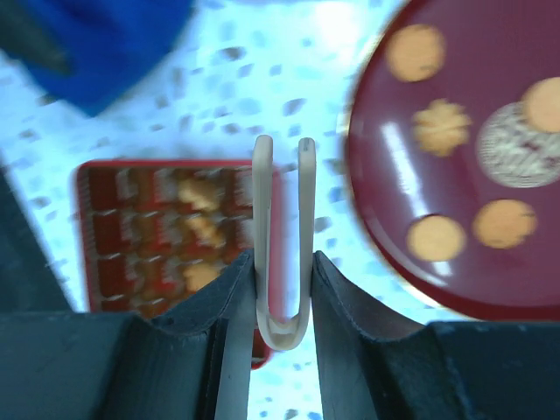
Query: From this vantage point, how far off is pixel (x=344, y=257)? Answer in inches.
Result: roughly 12.9 inches
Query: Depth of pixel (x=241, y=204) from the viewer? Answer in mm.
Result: roughly 303 millimetres
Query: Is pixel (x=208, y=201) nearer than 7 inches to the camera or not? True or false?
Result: false
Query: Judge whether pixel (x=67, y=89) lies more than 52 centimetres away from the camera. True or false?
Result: false
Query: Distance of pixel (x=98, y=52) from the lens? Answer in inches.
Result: roughly 10.6 inches
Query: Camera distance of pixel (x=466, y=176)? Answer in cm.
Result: roughly 29.0 centimetres
